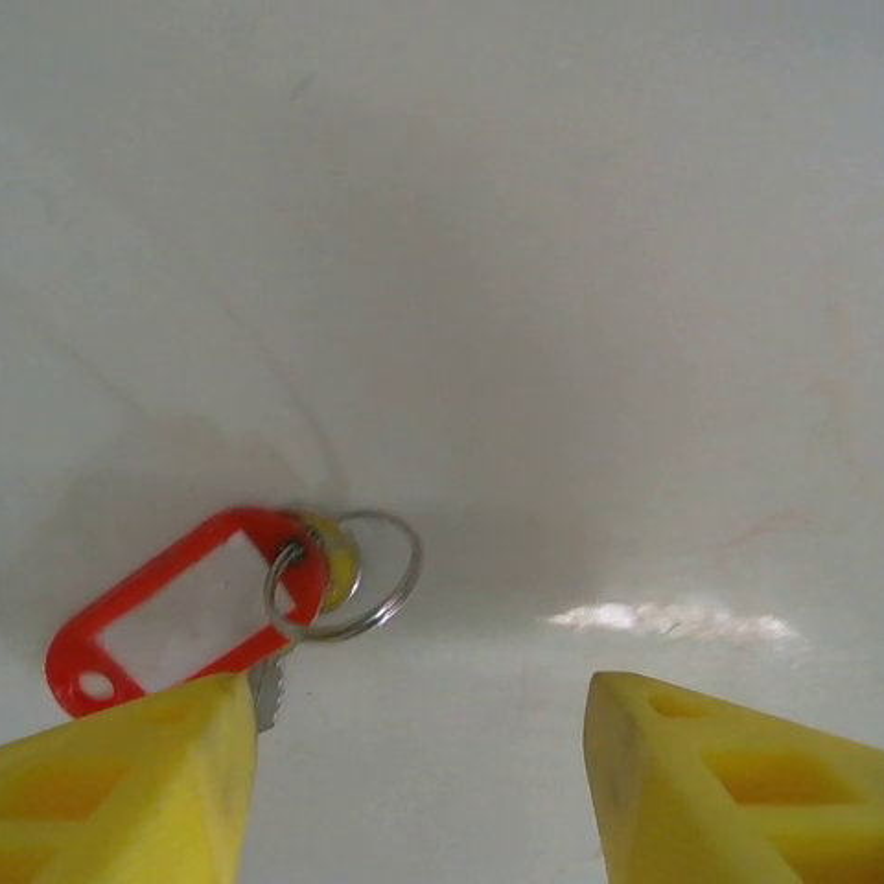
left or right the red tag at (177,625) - left
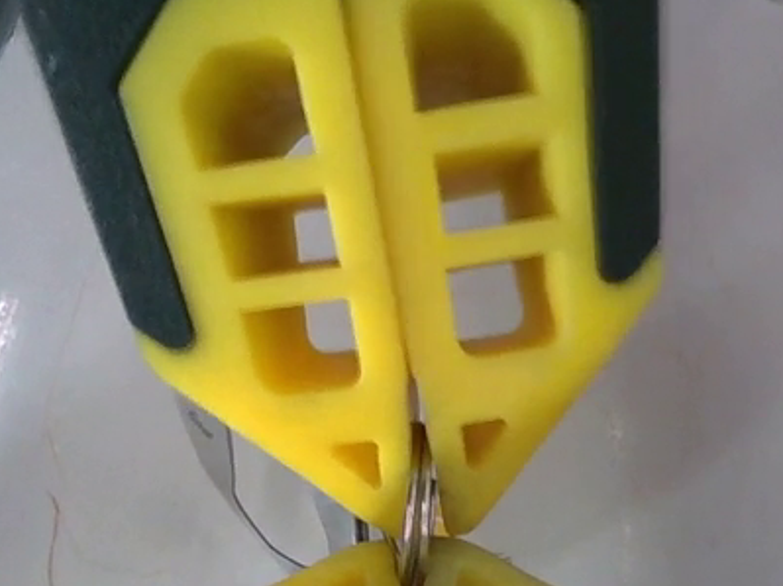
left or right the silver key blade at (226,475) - left
